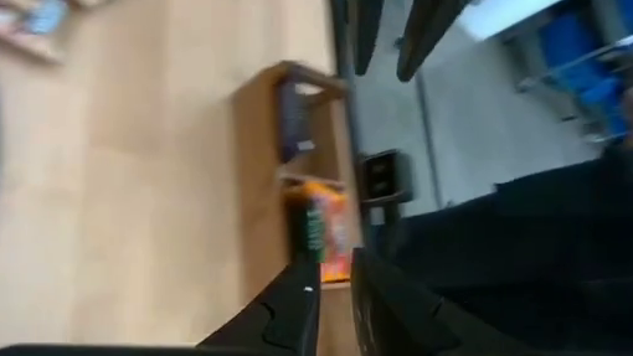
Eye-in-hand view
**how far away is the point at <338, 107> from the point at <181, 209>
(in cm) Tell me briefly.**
Roughly 15.4 cm in a straight line.

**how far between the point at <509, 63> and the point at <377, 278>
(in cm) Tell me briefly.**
I'd say 405.7 cm.

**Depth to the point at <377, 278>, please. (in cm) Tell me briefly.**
About 8.3 cm.

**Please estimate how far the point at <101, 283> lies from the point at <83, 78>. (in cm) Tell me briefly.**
Best guess: 12.8 cm.

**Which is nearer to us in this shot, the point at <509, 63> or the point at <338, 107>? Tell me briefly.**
That's the point at <338, 107>.

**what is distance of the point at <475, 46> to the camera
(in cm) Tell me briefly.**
It's about 320.5 cm away.

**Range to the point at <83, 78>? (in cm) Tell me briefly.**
The point at <83, 78> sits about 24.5 cm away.

